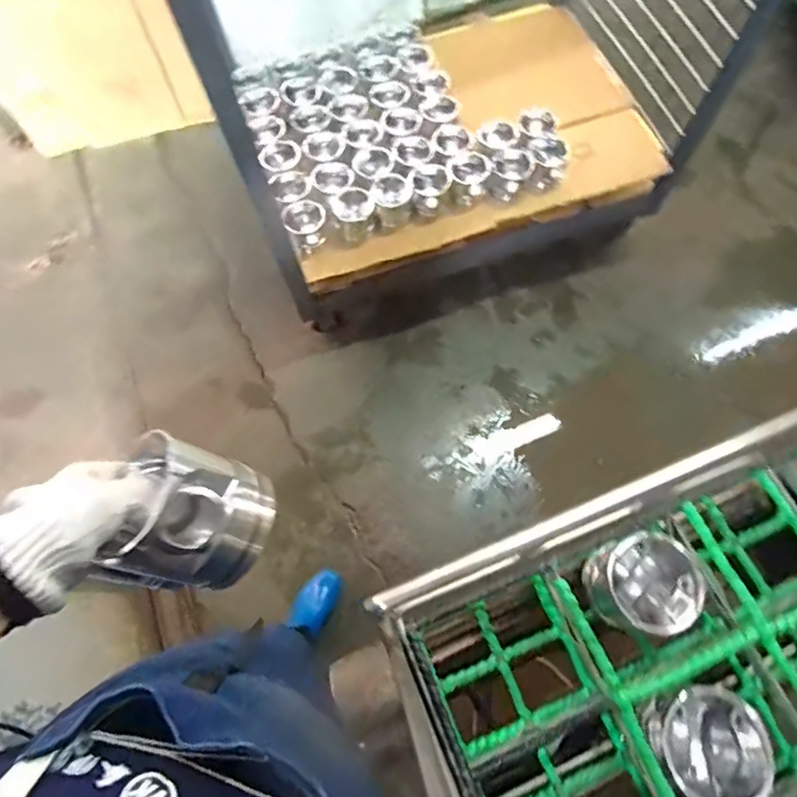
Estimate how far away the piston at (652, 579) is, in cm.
55.2
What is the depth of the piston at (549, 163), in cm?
126.2
